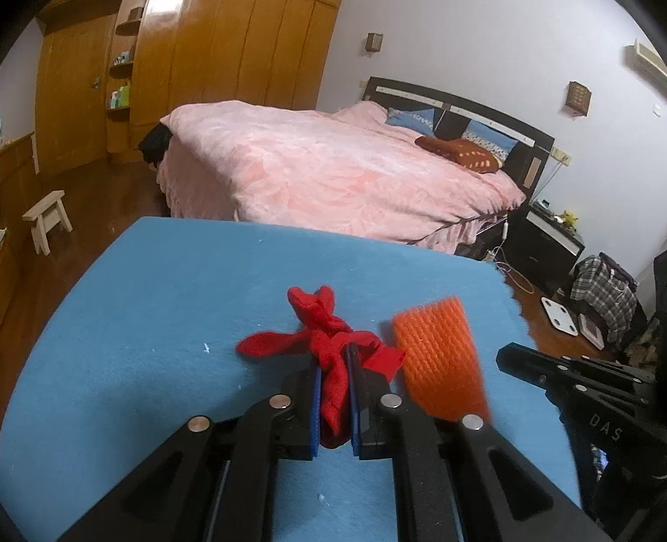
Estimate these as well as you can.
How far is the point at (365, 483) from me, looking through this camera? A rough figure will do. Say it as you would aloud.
Thirteen centimetres.
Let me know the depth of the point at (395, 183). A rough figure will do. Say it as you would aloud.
Sixty-three centimetres.
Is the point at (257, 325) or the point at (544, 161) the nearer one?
The point at (257, 325).
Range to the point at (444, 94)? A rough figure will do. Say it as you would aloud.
One hundred eighty-two centimetres.
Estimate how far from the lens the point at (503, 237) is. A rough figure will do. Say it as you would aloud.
One hundred forty centimetres.
